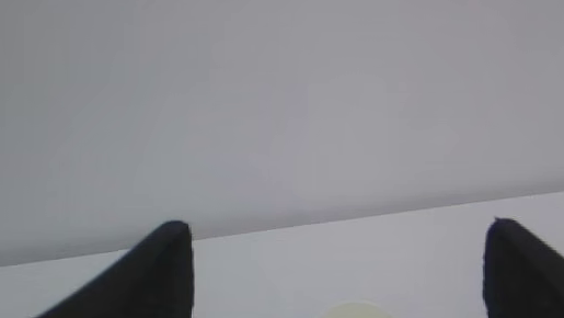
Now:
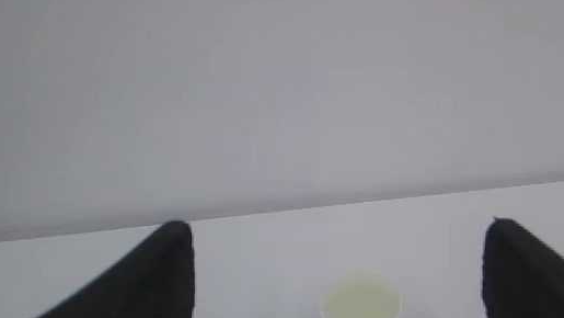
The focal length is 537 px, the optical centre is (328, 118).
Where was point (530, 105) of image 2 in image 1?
[532, 103]
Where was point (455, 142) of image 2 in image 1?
[450, 147]
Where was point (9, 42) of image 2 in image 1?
out of view
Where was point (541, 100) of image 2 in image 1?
[543, 97]
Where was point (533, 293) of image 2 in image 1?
on the gripper
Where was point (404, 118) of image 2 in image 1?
[392, 123]
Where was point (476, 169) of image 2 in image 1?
[475, 178]
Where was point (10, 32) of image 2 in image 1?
out of view
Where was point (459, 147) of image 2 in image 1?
[455, 154]
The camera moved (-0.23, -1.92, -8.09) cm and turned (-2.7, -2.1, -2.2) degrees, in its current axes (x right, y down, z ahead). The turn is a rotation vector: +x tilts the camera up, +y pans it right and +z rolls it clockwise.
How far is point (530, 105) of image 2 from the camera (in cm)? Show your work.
Same point in image 1: (532, 103)
Lens distortion: small
With the camera's turn undone = (532, 103) rotated by (2.7, 2.1, 2.2) degrees = (556, 86)
Parallax in x = 556 - 530 = 26 px
Pixels from centre = 556 - 328 = 228 px
Depth = (focal length * move right - pixels from centre * move ahead) / parallax = (537 * (-0.23) - 228 * (-8.09)) / 26 = (-123.51 - (-1844.52)) / 26 = 1721.01 / 26 = 66.2 cm
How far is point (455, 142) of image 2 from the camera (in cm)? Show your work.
Same point in image 1: (450, 147)
Lens distortion: small
With the camera's turn undone = (450, 147) rotated by (2.7, 2.1, 2.2) degrees = (470, 127)
Parallax in x = 470 - 455 = 15 px
Pixels from centre = 470 - 328 = 142 px
Depth = (focal length * move right - pixels from centre * move ahead) / parallax = (537 * (-0.23) - 142 * (-8.09)) / 15 = (-123.51 - (-1148.78)) / 15 = 1025.27 / 15 = 68.4 cm
